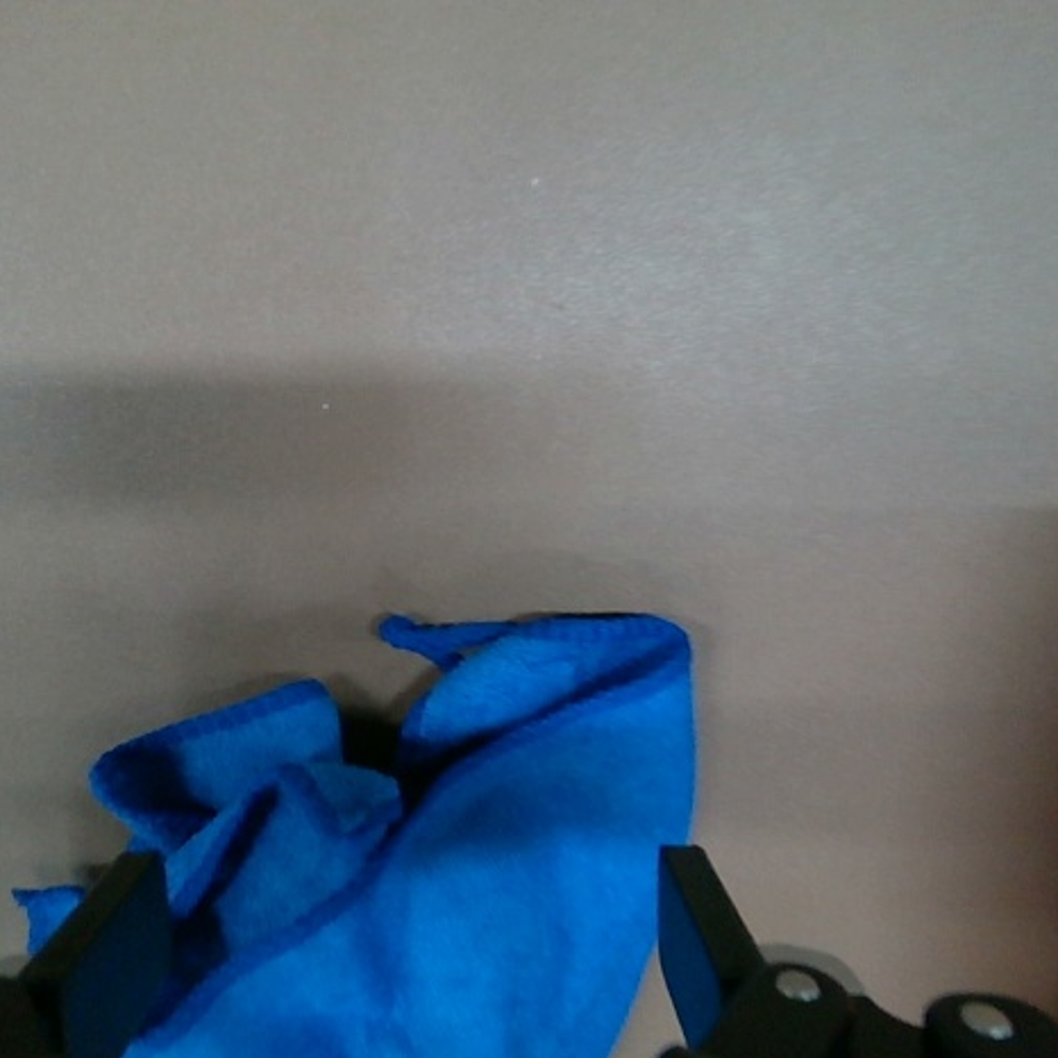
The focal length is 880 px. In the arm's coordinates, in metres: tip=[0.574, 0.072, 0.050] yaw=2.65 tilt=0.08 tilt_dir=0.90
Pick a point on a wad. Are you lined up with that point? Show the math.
Wad: at (421, 886)
Going straight down, the gripper lands at: (425, 761)
Offset right in the image ≈ -0.001 m
Offset up in the image ≈ -0.023 m
Image right, in the arm's axes = (cos(yaw), sin(yaw)) = (cos(2.65), sin(2.65)) = (-0.882, 0.472)
Image up, in the arm's axes = (-sin(yaw), cos(yaw)) = (-0.472, -0.882)
Move = offset right × image right + offset up × image up = -0.001 × (-0.882, 0.472) + (-0.023) × (-0.472, -0.882) = (0.012, 0.020) m
Target = tip + move = (0.574, 0.072) + (0.012, 0.020) = (0.586, 0.092) m
Length of the move = √(0.012² + 0.020²) = 0.023 m
Lined up (within 0.02 m)? 0.023 ≥ 0.02, so no
